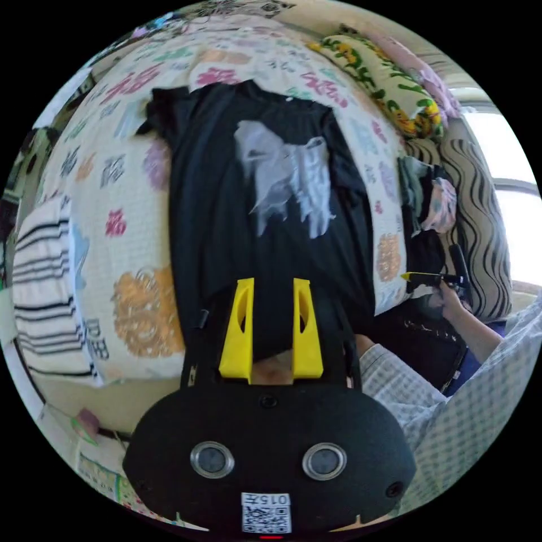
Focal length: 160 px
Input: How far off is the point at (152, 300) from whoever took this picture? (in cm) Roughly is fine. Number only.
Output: 20
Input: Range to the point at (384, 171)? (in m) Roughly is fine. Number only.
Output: 0.39
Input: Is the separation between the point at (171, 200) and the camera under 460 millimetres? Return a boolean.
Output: True
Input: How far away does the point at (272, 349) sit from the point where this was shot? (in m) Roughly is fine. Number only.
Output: 0.29
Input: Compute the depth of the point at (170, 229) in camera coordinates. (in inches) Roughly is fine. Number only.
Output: 8
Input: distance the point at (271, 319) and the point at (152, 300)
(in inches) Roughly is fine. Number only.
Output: 8
